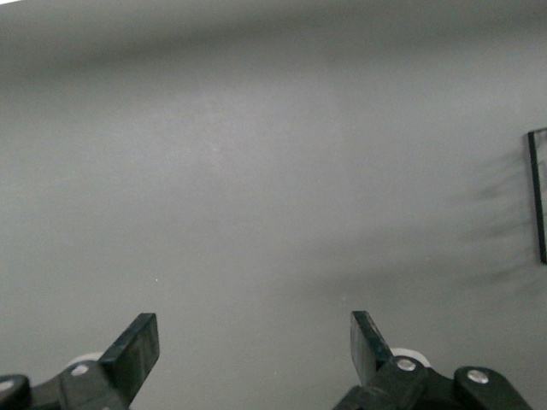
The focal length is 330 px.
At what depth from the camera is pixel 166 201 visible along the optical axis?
0.57 metres

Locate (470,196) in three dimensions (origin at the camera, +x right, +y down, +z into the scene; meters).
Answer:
(0.326, -0.020, 0.552)

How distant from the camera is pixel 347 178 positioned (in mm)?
554

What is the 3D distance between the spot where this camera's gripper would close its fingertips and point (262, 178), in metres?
0.41

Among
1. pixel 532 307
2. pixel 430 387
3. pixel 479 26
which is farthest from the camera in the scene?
pixel 532 307

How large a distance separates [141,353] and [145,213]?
0.47 meters

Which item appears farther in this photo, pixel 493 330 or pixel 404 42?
pixel 493 330

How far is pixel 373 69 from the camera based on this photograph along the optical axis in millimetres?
535

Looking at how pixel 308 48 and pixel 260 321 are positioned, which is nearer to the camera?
pixel 308 48

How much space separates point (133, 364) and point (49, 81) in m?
0.60

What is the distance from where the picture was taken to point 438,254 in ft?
1.85

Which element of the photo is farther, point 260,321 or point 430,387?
point 260,321

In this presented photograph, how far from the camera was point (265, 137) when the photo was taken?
1.808ft

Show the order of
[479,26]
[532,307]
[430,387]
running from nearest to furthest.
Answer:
[430,387] → [479,26] → [532,307]

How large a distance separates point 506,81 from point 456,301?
1.229ft

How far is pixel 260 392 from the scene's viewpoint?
1.960ft

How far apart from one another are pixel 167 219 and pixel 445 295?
498 mm

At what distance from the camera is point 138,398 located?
1.985ft

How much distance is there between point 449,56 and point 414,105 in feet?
0.31

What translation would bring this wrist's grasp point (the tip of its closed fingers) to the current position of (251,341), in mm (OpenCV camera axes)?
(-33, 174, 424)

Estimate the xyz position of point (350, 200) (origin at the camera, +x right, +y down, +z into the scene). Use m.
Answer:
(0.126, -0.014, 0.558)

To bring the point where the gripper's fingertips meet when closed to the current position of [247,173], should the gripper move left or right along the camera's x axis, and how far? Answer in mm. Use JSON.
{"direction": "left", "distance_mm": 38}

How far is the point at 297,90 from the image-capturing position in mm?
542

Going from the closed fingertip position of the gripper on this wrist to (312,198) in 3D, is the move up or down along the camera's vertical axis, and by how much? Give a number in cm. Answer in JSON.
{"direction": "up", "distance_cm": 7.9}

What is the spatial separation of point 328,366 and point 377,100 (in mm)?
468

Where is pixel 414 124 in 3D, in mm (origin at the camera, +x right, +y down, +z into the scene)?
(227, -139, 542)

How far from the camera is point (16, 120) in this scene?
0.56 meters
